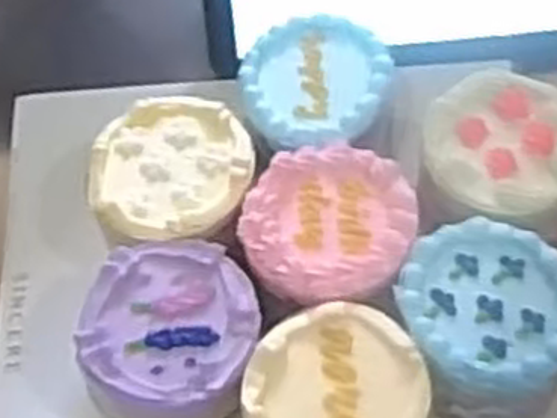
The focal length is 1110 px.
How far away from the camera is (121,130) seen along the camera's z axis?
0.400 metres

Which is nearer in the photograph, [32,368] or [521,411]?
[521,411]

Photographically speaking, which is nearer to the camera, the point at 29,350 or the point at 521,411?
the point at 521,411

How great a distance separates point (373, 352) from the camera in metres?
0.350

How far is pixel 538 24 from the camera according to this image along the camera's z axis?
48.3 centimetres

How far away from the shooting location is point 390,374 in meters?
0.345

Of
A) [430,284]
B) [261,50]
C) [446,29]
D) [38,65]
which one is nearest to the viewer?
[430,284]

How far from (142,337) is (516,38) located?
227 mm

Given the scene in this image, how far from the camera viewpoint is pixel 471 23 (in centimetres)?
48.5

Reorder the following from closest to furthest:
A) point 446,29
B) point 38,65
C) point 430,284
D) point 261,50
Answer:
point 430,284 < point 261,50 < point 446,29 < point 38,65

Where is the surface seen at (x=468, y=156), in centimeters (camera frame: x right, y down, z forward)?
(6.5, -1.8, 37.9)

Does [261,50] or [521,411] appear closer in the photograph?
[521,411]

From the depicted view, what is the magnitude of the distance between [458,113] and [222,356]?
12.0 centimetres

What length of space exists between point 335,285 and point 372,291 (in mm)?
12

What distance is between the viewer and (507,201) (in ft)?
1.220

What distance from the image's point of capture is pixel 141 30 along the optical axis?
0.666 m

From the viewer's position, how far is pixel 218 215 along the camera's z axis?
0.380 metres

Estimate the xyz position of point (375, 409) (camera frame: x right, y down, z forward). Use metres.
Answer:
(0.030, 0.061, 0.340)

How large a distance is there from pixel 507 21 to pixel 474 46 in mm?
18

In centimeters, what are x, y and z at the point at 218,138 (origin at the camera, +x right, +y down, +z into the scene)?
(-2.1, -2.5, 39.7)

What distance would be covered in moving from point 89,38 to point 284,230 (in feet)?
1.100

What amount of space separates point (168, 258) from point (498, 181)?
0.377 ft

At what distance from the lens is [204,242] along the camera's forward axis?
376 mm
